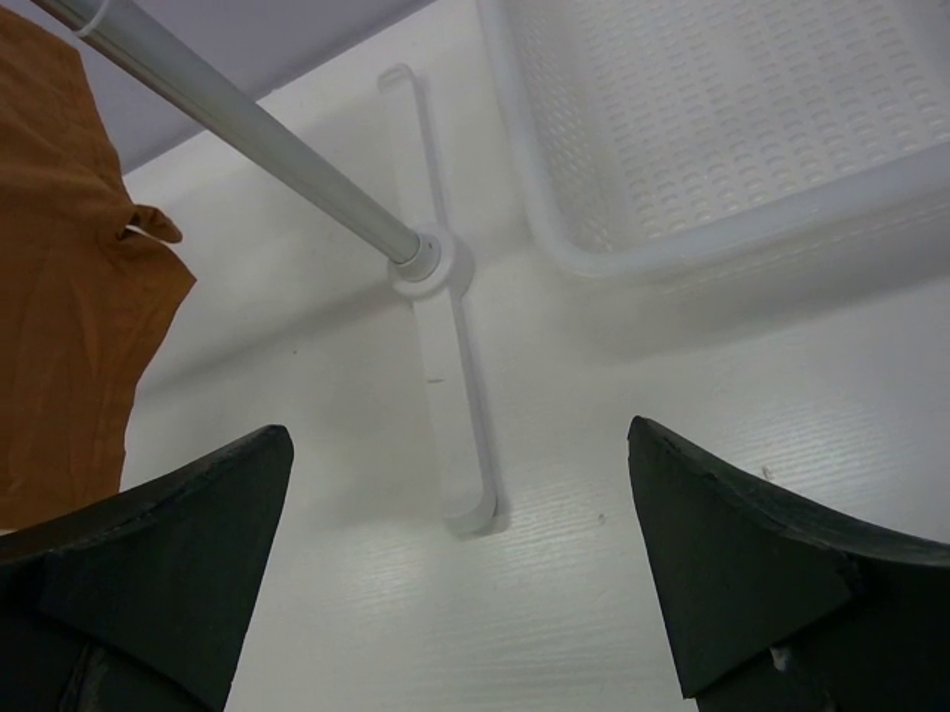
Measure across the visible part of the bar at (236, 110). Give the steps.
Actual span ≈ 2.2 cm
Endpoints: (218, 136), (247, 96)
Span in pixels = sqrt((247 - 218)^2 + (136 - 96)^2) = 49 px
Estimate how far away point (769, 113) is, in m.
0.363
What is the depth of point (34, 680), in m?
0.066
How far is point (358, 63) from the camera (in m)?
0.534
